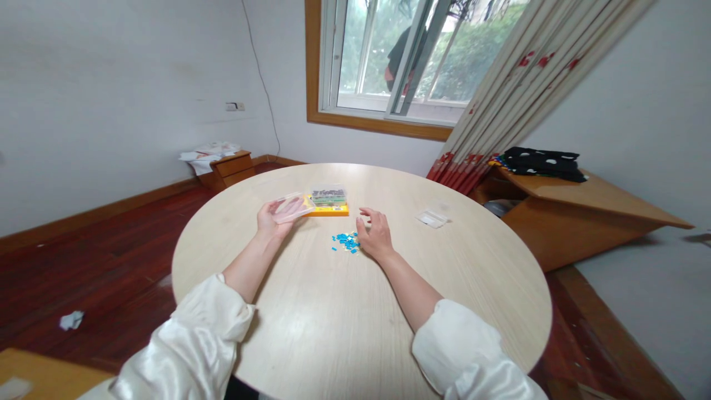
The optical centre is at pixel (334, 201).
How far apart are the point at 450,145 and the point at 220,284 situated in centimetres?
181.0

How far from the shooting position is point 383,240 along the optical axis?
1.101 ft

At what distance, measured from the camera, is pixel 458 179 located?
1.631m

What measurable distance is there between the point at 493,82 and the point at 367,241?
1676mm

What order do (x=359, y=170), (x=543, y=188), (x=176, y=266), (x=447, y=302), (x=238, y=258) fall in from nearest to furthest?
(x=447, y=302) → (x=238, y=258) → (x=176, y=266) → (x=359, y=170) → (x=543, y=188)

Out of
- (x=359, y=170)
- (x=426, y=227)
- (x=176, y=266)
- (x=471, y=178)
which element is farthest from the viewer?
(x=471, y=178)

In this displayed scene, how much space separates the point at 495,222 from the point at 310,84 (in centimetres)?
198.6

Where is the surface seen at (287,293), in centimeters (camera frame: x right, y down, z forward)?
(-7.9, 20.4, 29.8)

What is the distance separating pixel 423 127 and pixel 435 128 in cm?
9.9

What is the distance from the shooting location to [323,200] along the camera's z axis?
47.7 centimetres

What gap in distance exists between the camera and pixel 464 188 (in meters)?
1.692

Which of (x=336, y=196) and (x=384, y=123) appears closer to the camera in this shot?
(x=336, y=196)

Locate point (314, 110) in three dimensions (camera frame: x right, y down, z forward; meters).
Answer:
(-0.200, -1.220, 1.782)

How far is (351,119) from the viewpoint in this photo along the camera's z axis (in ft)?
5.696

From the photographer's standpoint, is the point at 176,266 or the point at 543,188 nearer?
the point at 176,266

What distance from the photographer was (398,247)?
0.404 m

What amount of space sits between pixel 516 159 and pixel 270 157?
8.234ft

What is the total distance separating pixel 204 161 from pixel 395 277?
172.8cm

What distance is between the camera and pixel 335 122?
188.5 cm

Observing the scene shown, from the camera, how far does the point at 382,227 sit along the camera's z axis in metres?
0.344

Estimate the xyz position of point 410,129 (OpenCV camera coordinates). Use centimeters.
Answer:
(71.0, -90.4, 166.6)

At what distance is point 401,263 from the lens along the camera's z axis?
32.3 cm

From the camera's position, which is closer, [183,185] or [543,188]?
[543,188]
